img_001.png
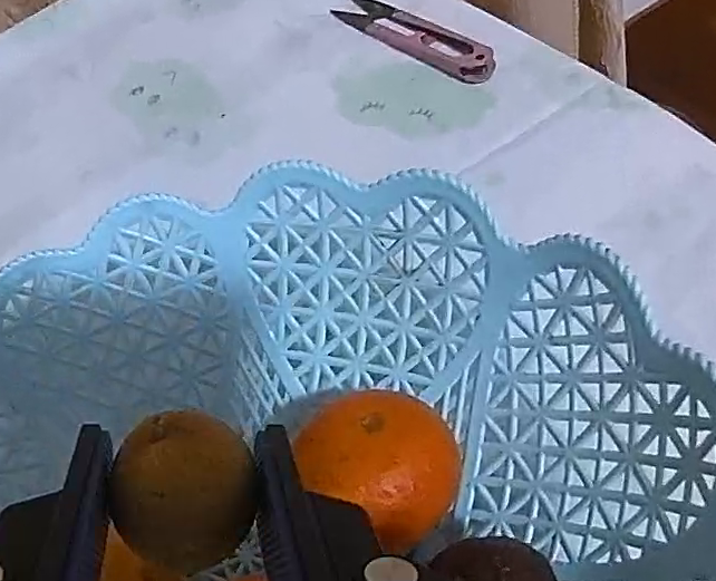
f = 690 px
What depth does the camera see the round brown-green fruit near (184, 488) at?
0.108 m.
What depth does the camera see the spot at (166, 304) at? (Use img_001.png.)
0.184 m.
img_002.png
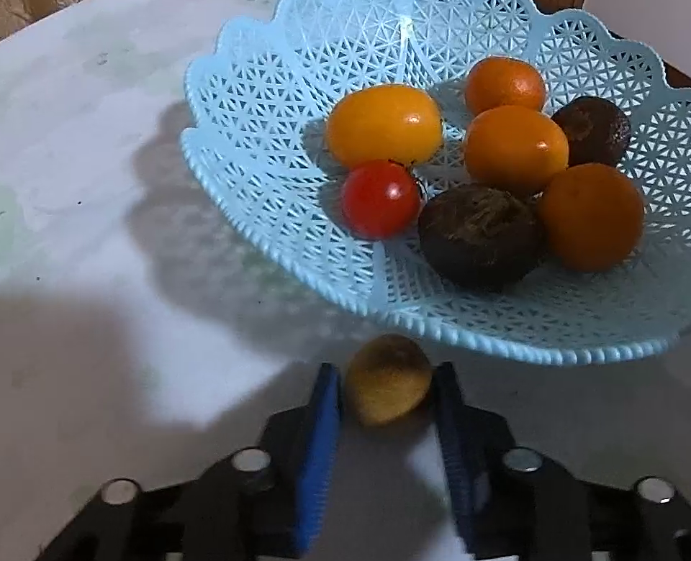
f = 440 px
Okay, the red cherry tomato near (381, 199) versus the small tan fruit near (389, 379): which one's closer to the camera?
The small tan fruit.
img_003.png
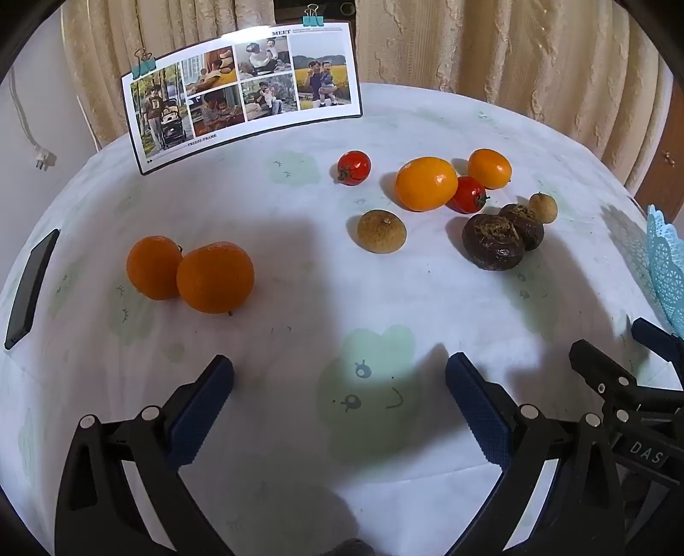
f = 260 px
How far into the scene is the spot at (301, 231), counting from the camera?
0.167 m.
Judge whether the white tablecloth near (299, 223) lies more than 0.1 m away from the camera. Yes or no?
Yes.
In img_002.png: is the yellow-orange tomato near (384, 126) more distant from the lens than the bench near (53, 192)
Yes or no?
No.
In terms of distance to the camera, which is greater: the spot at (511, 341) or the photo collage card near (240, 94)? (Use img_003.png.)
The photo collage card near (240, 94).
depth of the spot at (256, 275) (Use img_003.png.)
0.147 m.
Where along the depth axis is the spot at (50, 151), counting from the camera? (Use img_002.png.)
0.203 m.
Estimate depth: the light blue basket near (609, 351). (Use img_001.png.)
0.140 m.
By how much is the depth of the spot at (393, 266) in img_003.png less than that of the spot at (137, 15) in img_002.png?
0.158 m.
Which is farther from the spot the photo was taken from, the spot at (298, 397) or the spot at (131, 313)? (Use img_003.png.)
The spot at (131, 313).
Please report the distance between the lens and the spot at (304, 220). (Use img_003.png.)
0.173 m.
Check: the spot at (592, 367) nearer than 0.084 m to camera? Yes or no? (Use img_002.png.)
No.
